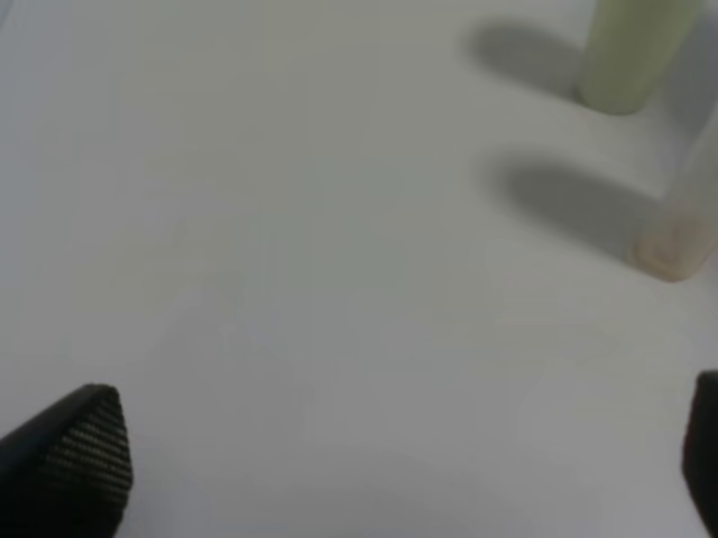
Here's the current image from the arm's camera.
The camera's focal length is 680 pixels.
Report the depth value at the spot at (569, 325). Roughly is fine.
The distance from the camera to the spot at (569, 325) is 14 inches.
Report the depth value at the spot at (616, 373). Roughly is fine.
The distance from the camera to the spot at (616, 373) is 13 inches.
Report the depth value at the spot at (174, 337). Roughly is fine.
The distance from the camera to the spot at (174, 337) is 14 inches.
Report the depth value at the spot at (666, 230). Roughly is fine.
The distance from the camera to the spot at (666, 230) is 14 inches.
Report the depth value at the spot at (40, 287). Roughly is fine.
The distance from the camera to the spot at (40, 287) is 14 inches.
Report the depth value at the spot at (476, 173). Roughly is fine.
The distance from the camera to the spot at (476, 173) is 17 inches.
